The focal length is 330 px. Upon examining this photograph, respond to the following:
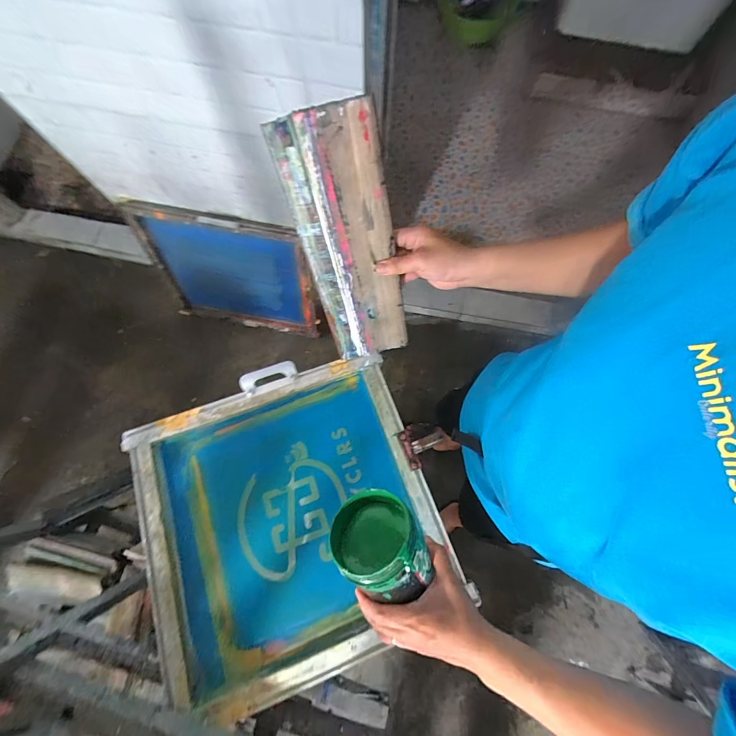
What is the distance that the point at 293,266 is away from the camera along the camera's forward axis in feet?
3.75

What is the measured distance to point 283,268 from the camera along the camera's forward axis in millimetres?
1169

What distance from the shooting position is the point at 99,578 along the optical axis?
3.441 feet

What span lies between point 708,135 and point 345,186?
32.0 cm

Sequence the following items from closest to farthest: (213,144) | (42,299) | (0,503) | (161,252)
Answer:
(213,144) → (161,252) → (0,503) → (42,299)

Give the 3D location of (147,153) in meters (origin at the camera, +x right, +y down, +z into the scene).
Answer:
(-0.574, -0.560, 0.853)

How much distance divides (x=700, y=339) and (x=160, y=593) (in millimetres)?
841

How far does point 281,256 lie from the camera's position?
1.11 meters

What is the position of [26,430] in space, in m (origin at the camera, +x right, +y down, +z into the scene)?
(-1.529, 0.280, 1.467)

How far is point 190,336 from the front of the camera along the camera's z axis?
5.024 ft

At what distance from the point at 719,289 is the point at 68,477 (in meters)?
1.92

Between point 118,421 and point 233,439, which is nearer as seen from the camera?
point 233,439

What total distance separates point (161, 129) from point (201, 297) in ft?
2.37

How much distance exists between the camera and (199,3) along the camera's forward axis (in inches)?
19.93

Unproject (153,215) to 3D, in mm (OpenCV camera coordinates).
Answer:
(-706, -500, 1076)

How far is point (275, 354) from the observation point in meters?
1.50

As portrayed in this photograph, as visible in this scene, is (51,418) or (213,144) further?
(51,418)

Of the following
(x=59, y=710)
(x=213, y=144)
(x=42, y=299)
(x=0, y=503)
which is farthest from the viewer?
(x=42, y=299)

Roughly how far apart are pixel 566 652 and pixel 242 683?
1.21 metres

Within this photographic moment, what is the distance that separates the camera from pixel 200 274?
4.229 feet

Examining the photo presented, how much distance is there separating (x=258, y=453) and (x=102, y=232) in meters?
1.57

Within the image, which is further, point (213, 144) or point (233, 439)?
point (213, 144)

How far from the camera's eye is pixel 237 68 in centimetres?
59.8
